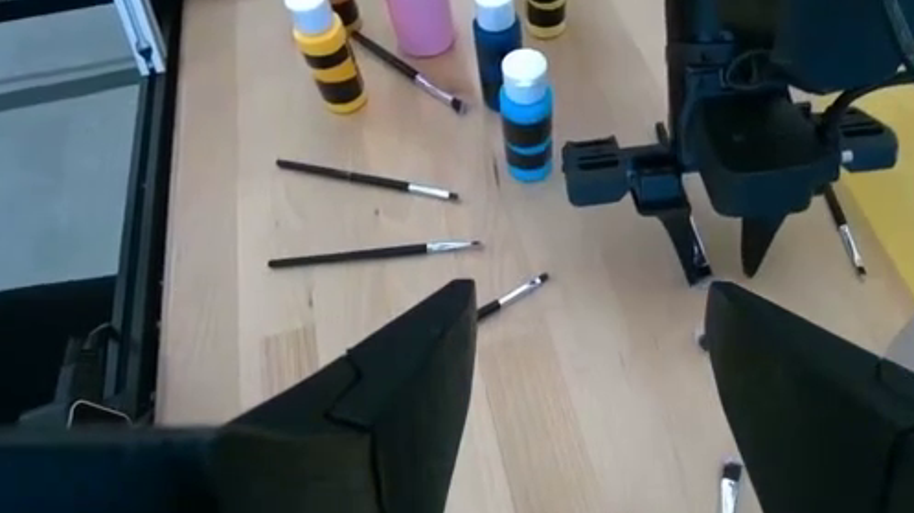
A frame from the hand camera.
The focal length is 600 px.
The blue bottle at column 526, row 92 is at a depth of 36.1 centimetres.
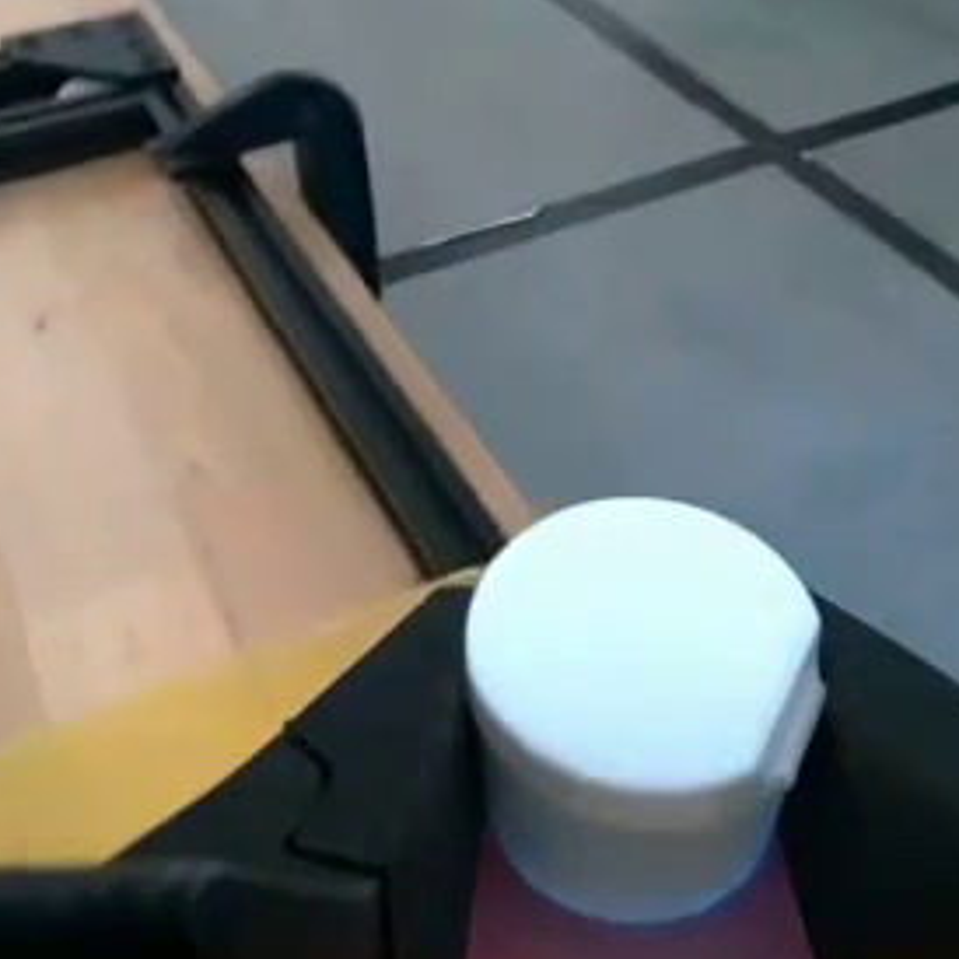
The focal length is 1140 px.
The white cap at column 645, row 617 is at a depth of 8.7 centimetres.
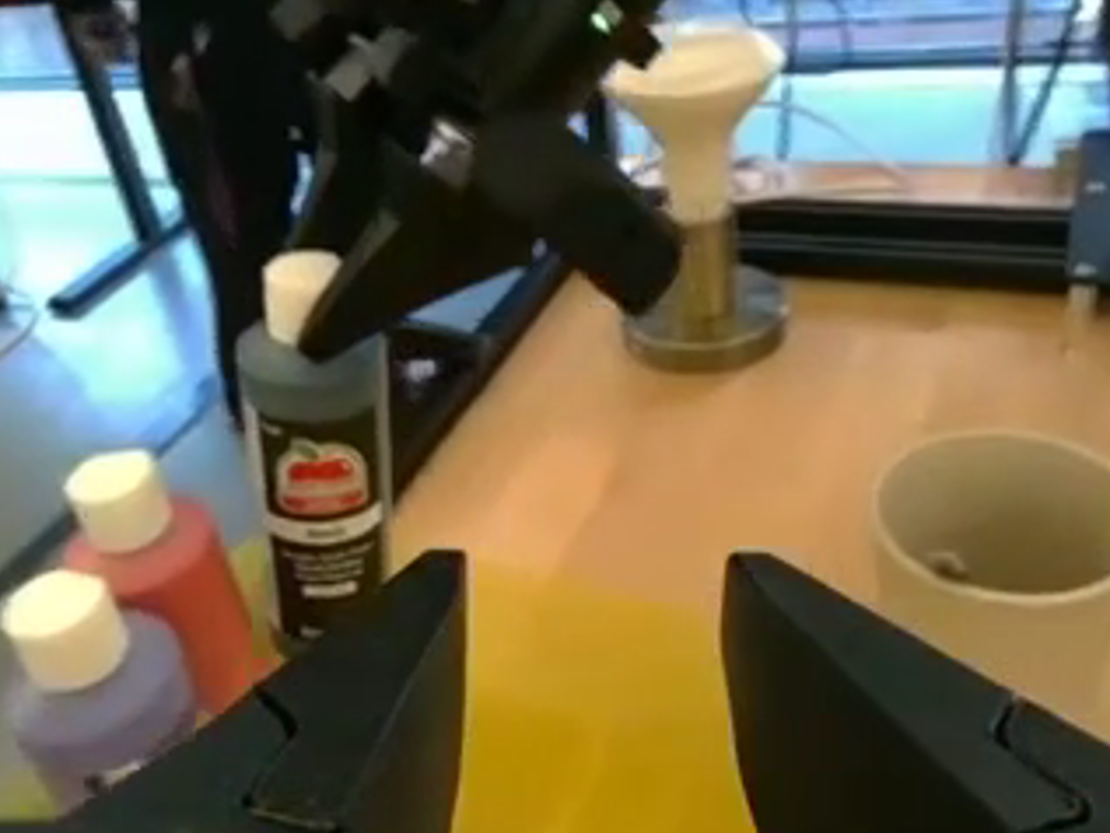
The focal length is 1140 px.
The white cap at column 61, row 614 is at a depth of 29.9 centimetres.
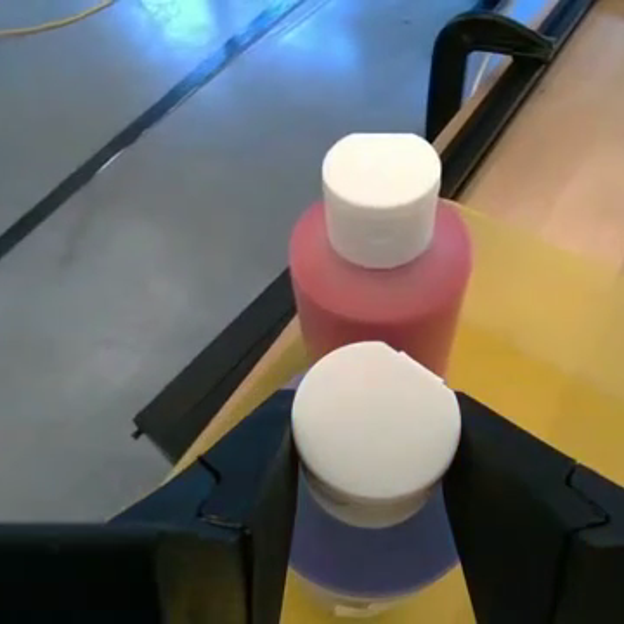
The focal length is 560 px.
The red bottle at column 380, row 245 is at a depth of 12.9 centimetres.
